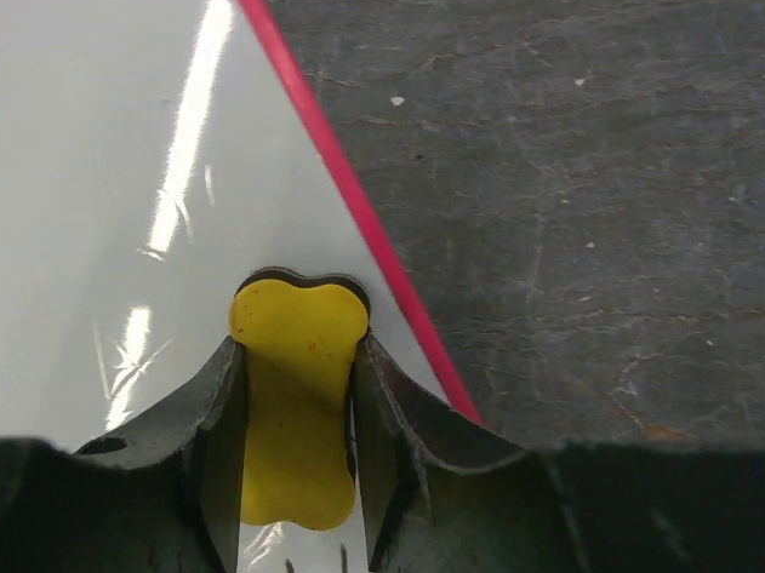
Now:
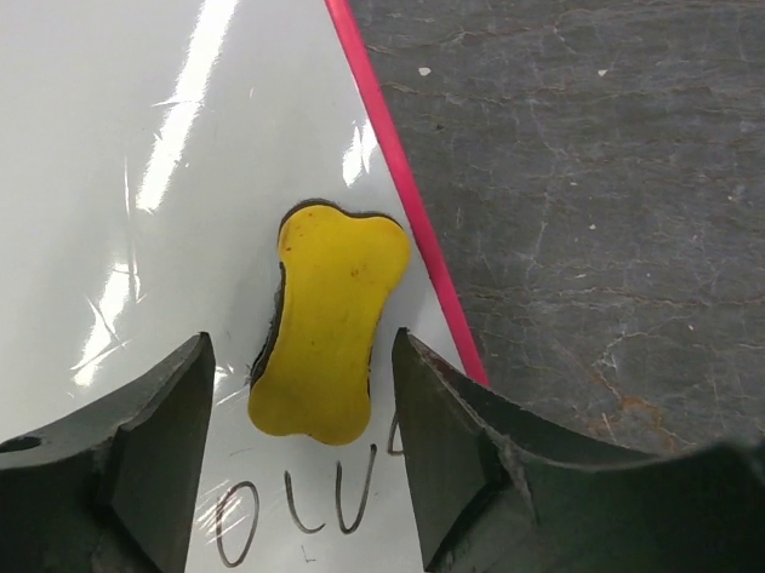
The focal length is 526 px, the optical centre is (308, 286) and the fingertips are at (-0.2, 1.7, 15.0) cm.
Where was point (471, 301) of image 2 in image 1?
[473, 337]
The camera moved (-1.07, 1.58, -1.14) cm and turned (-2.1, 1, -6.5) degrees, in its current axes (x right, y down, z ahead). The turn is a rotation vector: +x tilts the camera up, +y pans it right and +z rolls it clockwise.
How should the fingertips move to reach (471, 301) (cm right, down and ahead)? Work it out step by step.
Same point in image 1: (473, 337)
Lens distortion: small
Without the rotation = (473, 337) rotated by (2.1, -1, 6.5) degrees = (457, 335)
Parallax in y = 335 - 301 = 34 px
Pixels from centre = 335 - 286 = 49 px
Depth = (focal length * move down - pixels from centre * move ahead) / parallax = (526 * 1.58 - 49 * (-1.14)) / 34 = (831.08 - (-55.86)) / 34 = 886.94 / 34 = 26.1 cm
Right of the camera = (x - centre x) * depth / focal length = (471 - 308) * 26.1 / 526 = 8.1 cm
Down from the camera = (y - centre y) * depth / focal length = (301 - 286) * 26.1 / 526 = 0.7 cm
From the fingertips = (right, down, depth) - fingertips = (8.1, 0.7, 26.1) - (-0.2, 1.7, 15.0) = (8.3, -1.0, 11.1) cm
Between the fingers? no
